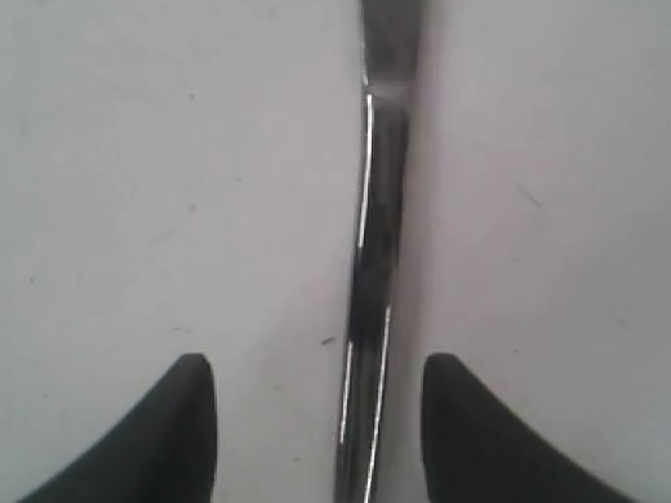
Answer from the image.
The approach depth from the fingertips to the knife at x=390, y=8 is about 5.4 centimetres.
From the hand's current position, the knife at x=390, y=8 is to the right.
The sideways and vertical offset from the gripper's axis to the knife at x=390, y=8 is 1.7 centimetres right and 7.6 centimetres up.
